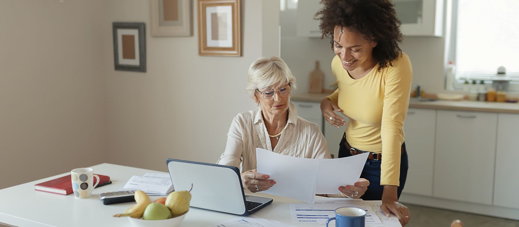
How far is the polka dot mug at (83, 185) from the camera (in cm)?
172.2
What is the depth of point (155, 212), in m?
1.331
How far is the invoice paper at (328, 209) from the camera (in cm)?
158.4
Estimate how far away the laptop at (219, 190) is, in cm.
154.2
